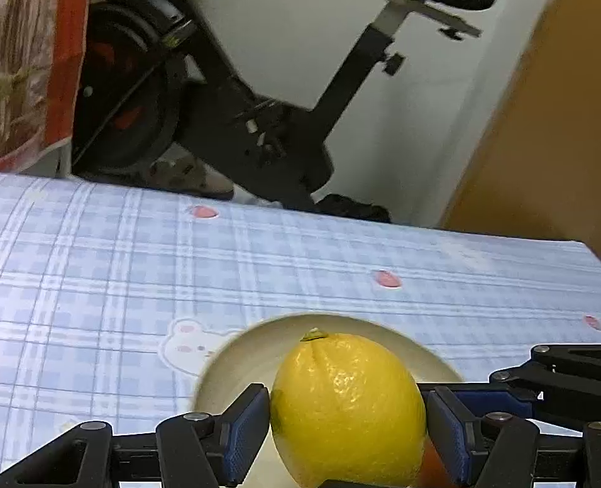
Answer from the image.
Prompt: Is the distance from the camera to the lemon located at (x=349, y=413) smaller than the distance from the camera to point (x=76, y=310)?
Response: Yep.

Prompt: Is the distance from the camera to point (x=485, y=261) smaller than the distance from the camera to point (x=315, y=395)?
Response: Nope.

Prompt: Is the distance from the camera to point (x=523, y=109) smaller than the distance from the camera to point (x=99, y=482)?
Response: Nope.

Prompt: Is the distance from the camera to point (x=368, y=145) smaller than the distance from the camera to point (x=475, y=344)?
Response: Nope.

